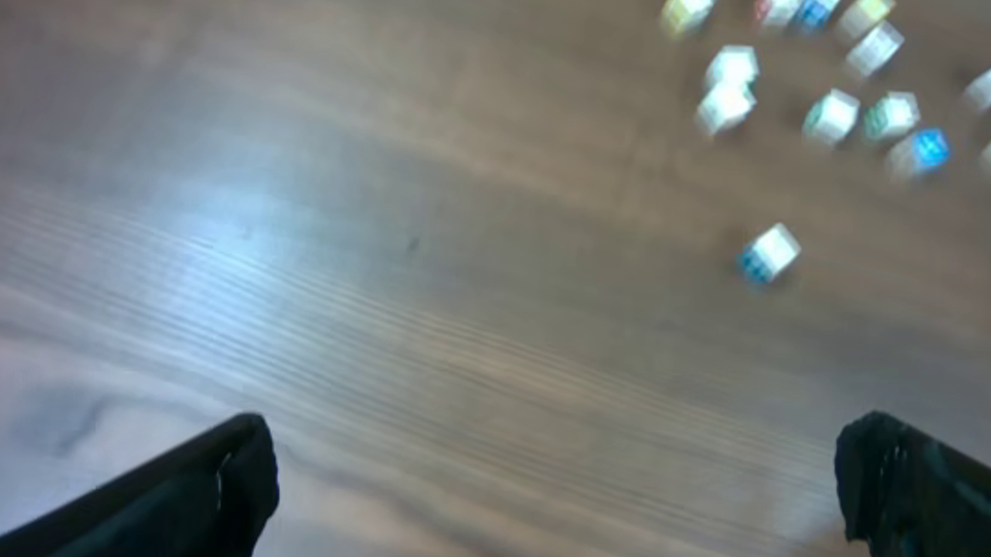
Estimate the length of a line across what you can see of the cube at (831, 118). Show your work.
Real span ≈ 4.6 cm
Opposite edges: (820, 141), (843, 95)
Span in pixels = sqrt((843 - 820)^2 + (141 - 95)^2) = 51 px
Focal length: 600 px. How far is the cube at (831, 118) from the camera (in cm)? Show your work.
Distance = focal length * real span / span in pixels = 600 * 4.6 / 51 = 54.1 cm
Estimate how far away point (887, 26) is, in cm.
64.0
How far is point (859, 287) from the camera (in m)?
0.522
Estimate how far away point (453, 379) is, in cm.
42.4
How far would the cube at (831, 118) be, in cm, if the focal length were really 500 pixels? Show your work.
Distance = focal length * real span / span in pixels = 500 * 4.6 / 51 = 45.1 cm
